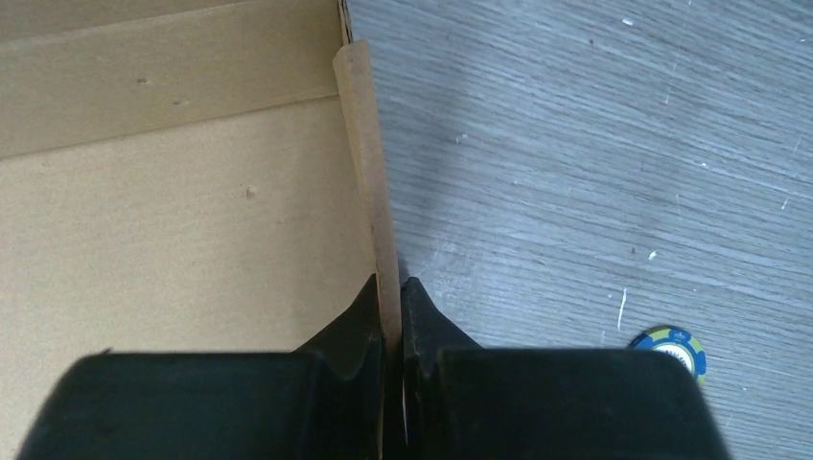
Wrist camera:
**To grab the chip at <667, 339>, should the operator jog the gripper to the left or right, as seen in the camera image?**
right

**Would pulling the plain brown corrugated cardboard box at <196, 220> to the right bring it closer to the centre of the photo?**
yes

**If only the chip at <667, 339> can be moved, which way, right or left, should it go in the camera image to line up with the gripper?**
left

